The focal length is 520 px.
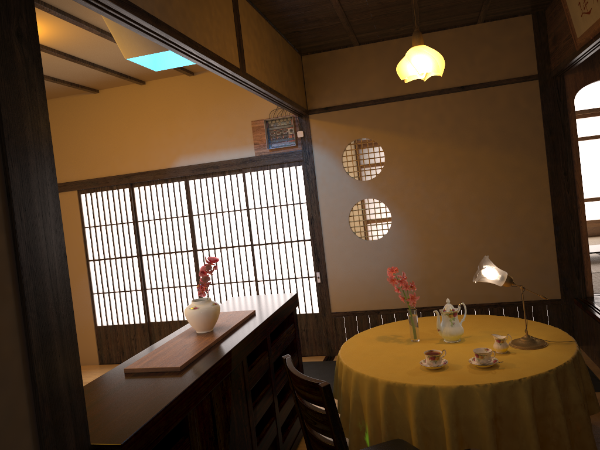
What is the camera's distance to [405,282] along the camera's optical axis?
3.16 meters

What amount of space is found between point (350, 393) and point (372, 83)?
3.16 meters

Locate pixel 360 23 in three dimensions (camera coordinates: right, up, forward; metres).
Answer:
(0.52, 1.59, 4.43)

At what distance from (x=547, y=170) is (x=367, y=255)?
1830 millimetres

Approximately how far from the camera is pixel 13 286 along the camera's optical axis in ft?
4.47

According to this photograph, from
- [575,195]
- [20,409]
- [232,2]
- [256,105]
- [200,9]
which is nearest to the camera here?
[20,409]

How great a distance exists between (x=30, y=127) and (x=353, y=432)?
7.08 feet

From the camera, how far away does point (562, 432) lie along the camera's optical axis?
7.87 feet

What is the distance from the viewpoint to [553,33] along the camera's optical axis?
4461 mm

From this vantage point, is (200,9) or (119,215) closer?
(200,9)

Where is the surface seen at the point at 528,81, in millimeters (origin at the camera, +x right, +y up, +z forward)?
(2075, 1163, 4710)

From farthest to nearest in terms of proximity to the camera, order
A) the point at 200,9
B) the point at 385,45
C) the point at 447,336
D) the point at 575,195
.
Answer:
the point at 385,45
the point at 575,195
the point at 447,336
the point at 200,9

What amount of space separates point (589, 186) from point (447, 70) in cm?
921

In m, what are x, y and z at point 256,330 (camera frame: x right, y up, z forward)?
(-0.23, -0.65, 2.78)

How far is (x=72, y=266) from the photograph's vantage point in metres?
5.93

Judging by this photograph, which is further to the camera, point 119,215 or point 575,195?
point 119,215

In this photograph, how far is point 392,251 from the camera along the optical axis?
5080 mm

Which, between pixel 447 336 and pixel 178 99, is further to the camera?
pixel 178 99

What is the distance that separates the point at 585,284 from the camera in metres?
4.69

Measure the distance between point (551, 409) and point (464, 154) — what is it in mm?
2873

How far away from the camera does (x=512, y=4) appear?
440cm

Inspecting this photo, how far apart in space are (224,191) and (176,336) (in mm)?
5028

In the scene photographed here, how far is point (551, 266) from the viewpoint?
4747 millimetres
